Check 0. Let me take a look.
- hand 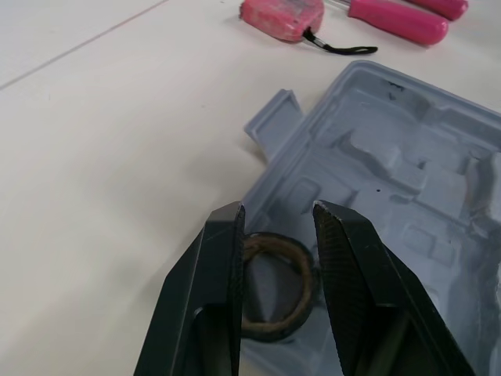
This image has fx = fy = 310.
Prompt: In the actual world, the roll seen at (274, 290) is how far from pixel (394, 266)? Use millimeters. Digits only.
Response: 74

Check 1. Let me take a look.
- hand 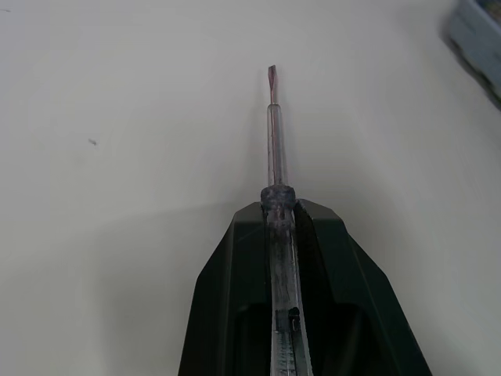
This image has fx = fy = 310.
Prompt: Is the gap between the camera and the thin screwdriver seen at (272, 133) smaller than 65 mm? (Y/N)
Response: N

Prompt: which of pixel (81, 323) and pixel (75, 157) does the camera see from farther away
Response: pixel (75, 157)

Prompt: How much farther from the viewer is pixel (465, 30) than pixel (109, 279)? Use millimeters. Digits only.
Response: 59

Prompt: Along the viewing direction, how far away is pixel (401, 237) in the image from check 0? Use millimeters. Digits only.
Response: 154

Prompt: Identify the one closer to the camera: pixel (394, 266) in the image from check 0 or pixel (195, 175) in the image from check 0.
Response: pixel (394, 266) in the image from check 0

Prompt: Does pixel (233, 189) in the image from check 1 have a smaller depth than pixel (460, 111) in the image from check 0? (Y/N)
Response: Y

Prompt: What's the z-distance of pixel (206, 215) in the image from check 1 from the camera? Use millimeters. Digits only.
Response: 103

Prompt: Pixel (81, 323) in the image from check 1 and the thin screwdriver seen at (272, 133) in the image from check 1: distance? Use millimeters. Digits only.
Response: 86

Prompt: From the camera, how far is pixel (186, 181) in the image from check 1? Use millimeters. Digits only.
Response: 107

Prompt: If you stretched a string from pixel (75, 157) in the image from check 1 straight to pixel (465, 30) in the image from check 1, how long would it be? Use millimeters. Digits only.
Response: 186

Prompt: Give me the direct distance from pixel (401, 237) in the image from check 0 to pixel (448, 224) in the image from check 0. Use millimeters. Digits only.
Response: 29

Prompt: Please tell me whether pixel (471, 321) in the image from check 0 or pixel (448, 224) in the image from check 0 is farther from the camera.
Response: pixel (448, 224) in the image from check 0

